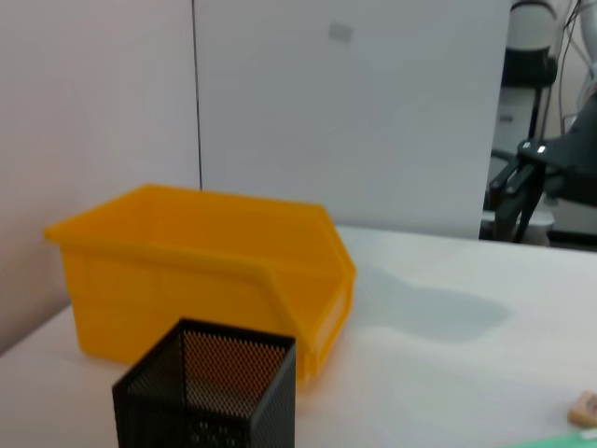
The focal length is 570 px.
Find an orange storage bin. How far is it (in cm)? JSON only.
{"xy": [160, 256], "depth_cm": 41.2}
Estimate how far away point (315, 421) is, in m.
0.41
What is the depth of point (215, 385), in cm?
34.2
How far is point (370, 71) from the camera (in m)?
0.72
